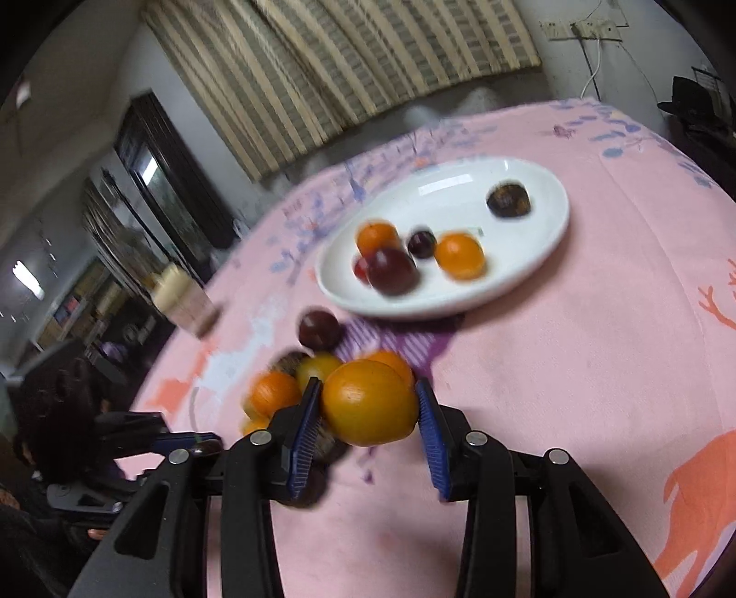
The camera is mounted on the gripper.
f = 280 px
Question: Quick one: the dark wrinkled fruit at (392, 268) narrower than 1.8 centimetres? Answer yes or no.
Answer: No.

Question: Relative to the white plate at (443, 198), where is the dark wrinkled fruit at (392, 268) along the camera's left/right, up/down and forward/back axes?
Answer: 7.2 centimetres to the left, 10.5 centimetres down and 10.0 centimetres back.

